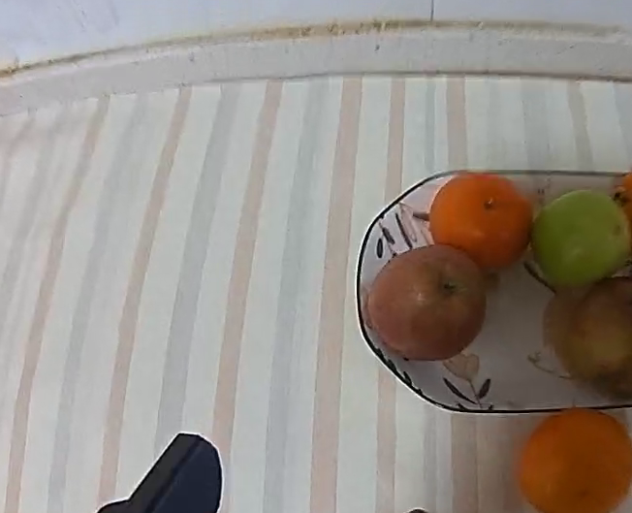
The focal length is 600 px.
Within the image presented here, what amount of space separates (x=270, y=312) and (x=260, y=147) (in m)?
0.135

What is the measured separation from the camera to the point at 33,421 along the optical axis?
15.08 inches

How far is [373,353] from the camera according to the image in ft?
1.193

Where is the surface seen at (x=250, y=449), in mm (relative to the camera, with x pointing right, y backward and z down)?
(-43, -351, 117)

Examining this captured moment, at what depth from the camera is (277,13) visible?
0.433 m

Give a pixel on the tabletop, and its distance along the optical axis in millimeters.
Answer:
(127, 291), 415 millimeters

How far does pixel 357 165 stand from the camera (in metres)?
0.429

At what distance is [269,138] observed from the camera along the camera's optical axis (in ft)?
1.489

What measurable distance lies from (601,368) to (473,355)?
80 millimetres

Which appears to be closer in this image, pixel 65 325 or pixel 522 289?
pixel 522 289

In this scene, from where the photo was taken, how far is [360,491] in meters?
0.328

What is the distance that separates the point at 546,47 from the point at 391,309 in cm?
25.6

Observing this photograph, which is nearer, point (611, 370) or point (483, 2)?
point (611, 370)

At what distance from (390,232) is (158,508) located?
0.979 feet

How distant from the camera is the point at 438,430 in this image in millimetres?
336

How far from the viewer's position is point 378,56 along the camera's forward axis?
1.467ft

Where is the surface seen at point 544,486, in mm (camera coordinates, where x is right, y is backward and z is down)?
(112, -269, 117)

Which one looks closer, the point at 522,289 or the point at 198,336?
the point at 522,289
